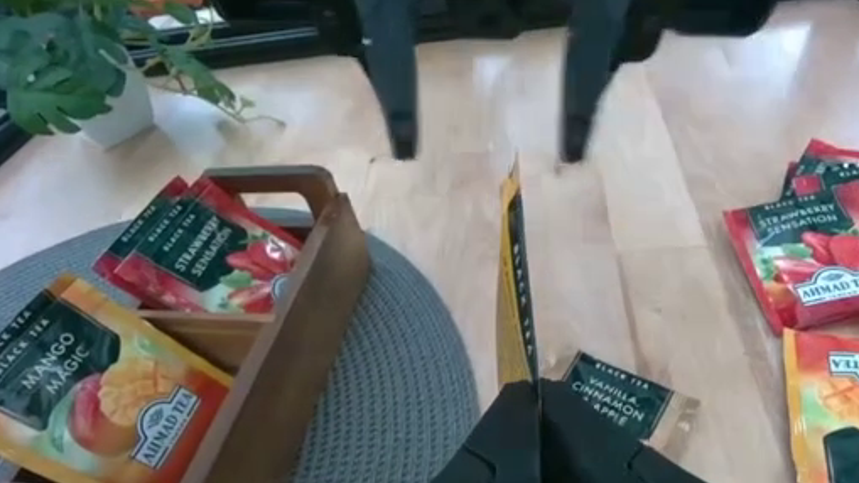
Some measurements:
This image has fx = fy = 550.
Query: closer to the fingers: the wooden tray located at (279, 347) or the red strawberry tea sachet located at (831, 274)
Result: Between the wooden tray and the red strawberry tea sachet located at (831, 274), the end effector is closest to the wooden tray.
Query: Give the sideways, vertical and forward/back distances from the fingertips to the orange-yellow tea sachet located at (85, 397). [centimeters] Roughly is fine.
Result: The arm brings its fingertips to the orange-yellow tea sachet located at (85, 397) by translating the gripper 15 centimetres left, 5 centimetres down and 8 centimetres forward.
